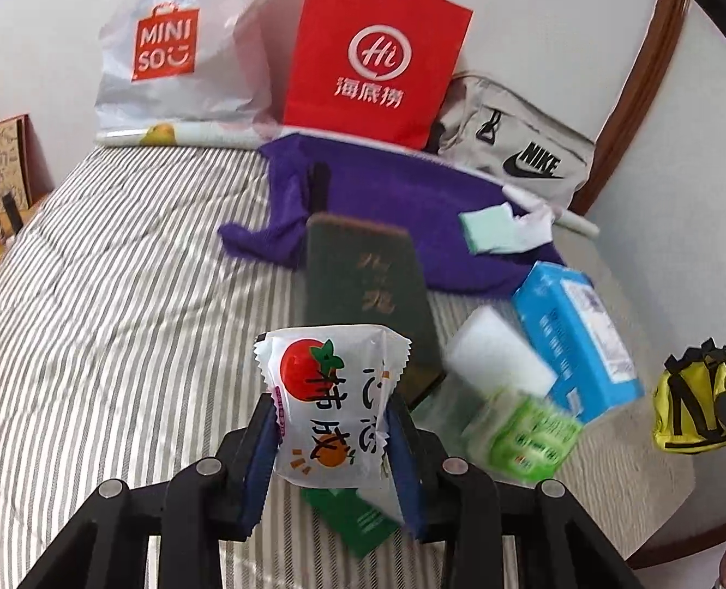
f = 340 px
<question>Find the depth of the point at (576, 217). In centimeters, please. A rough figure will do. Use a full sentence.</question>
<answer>The point at (576, 217) lies at roughly 55 centimeters from the camera.</answer>
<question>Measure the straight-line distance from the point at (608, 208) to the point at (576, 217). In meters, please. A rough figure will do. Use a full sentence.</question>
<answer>The distance separating the point at (608, 208) and the point at (576, 217) is roughly 0.22 meters.</answer>
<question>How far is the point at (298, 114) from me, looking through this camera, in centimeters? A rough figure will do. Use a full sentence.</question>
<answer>The z-distance from the camera to the point at (298, 114) is 44 centimeters.</answer>
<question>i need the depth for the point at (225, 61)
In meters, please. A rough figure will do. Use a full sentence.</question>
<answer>The camera is separated from the point at (225, 61) by 0.30 meters.</answer>
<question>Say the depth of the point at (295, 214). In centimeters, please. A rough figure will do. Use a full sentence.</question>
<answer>The distance between the lens and the point at (295, 214) is 25 centimeters.</answer>
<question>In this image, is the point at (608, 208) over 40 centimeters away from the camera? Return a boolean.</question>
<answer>True</answer>
